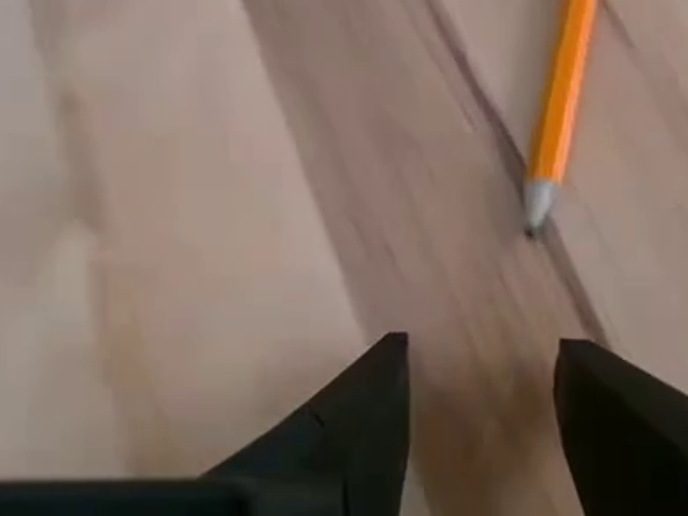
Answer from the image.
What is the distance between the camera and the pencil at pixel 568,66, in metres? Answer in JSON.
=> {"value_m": 0.111}
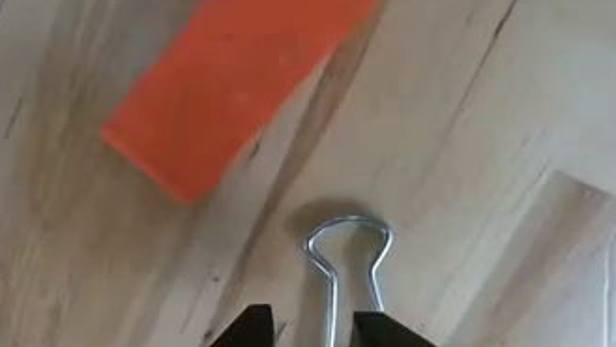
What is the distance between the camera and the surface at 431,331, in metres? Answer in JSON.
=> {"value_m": 0.117}
